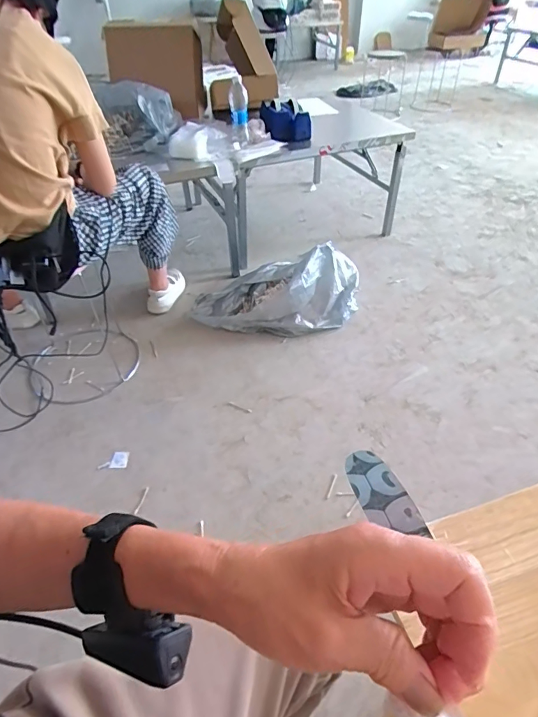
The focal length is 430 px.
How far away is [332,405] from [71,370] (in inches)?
33.52

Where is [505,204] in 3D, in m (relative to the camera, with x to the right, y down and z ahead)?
(1.209, -0.790, 2.187)

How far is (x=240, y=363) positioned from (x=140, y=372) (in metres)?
0.329

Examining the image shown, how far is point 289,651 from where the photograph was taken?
0.189 meters

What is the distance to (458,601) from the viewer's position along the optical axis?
0.184 m

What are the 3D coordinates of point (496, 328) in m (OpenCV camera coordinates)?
(0.817, -0.109, 1.537)

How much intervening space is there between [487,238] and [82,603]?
2.193 meters

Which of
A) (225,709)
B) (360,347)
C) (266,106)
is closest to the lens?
(225,709)

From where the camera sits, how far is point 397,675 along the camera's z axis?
19.1 cm

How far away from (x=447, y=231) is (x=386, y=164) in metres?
0.606

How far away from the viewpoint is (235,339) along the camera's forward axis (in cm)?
153.1

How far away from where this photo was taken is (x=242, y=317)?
148.6 centimetres

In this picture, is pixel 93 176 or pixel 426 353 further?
pixel 426 353

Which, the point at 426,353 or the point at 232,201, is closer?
the point at 426,353

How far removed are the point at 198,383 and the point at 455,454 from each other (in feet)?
2.569

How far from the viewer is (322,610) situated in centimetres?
19.0

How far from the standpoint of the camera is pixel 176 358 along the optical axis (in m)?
1.449

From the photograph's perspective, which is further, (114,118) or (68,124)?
(114,118)

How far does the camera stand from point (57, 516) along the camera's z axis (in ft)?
0.940

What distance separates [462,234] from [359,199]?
555 millimetres

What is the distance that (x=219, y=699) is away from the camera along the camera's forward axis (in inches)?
15.55

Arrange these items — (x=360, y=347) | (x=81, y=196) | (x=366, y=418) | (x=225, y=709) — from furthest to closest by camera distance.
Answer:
(x=360, y=347), (x=366, y=418), (x=81, y=196), (x=225, y=709)

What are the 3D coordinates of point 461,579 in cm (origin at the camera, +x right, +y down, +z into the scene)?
(8.2, 9.5, 18.3)
